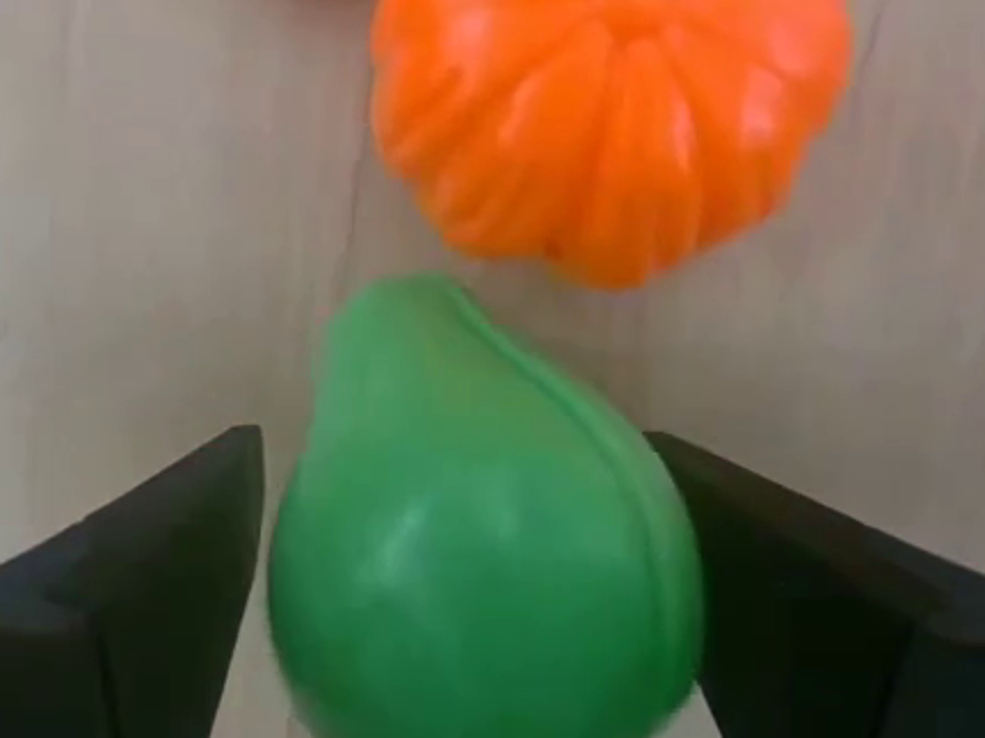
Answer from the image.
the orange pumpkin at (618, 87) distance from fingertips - 2.3 inches
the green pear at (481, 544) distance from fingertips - 1.4 inches
